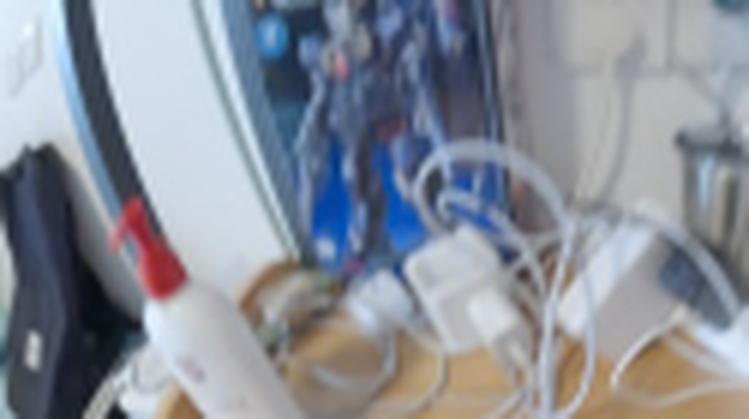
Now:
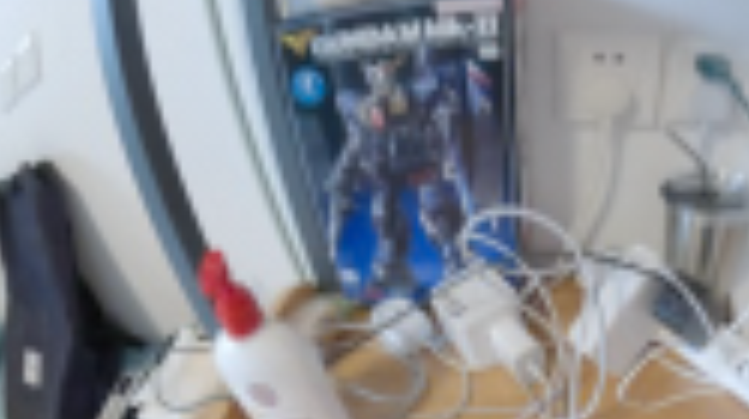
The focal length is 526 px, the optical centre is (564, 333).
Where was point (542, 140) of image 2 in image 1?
[537, 90]
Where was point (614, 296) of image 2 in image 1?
[610, 262]
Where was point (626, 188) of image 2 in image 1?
[638, 144]
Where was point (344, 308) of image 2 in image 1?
[321, 284]
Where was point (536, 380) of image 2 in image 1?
[520, 365]
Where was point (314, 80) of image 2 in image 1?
[277, 30]
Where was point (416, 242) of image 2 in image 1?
[392, 206]
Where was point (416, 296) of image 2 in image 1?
[395, 268]
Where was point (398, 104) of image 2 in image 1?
[362, 47]
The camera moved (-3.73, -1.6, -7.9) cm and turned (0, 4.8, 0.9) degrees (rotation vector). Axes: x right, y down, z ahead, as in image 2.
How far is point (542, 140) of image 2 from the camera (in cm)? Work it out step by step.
In image 1: (537, 90)
Lens distortion: too large to triangulate
Estimated depth ≈ 47.1 cm
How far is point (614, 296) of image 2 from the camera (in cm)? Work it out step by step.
In image 1: (610, 262)
Lens distortion: small
Without the rotation = (610, 262) rotated by (0, -4.8, -0.9) degrees = (565, 262)
Shift in x = 565 − 614 = -49 px
Pixels from centre = 565 − 564 = 1 px
Depth = (focal length × move right − pixels from centre × move ahead) ÷ shift = (526 × (-3.73) − 1 × (-7.9)) ÷ (-49) = (-1961.98 − (-7.9)) ÷ (-49) = -1954.08 ÷ (-49) = 39.9 cm
